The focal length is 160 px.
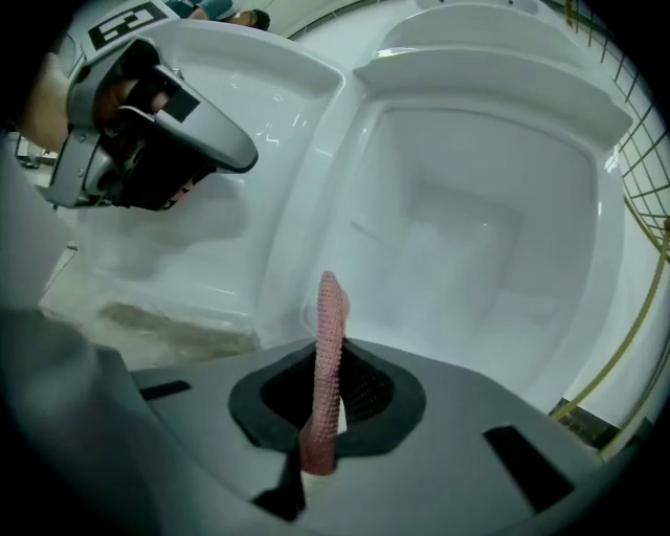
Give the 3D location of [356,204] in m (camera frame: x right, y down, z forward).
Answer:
(0.025, -0.070, 0.179)

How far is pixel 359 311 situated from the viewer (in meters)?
0.273

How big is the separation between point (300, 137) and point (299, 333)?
0.232 meters

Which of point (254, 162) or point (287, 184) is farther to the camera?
point (287, 184)

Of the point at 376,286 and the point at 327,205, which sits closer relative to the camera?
the point at 327,205

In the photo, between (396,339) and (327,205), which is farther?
(396,339)

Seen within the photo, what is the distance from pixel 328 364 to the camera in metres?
0.080

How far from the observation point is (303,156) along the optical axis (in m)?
0.146

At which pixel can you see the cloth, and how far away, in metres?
(327, 336), 0.085 metres

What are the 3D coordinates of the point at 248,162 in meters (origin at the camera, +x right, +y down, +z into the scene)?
(-0.067, -0.078, 0.101)

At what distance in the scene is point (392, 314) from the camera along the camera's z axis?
0.918 feet

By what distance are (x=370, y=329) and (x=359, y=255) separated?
0.123m

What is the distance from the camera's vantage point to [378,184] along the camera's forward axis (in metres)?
0.191

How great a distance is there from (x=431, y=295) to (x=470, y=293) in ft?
0.209

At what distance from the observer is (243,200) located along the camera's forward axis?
16.0 centimetres

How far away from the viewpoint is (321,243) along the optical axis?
174 mm

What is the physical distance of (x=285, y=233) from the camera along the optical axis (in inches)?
6.45

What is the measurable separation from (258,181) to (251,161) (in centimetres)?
6.4
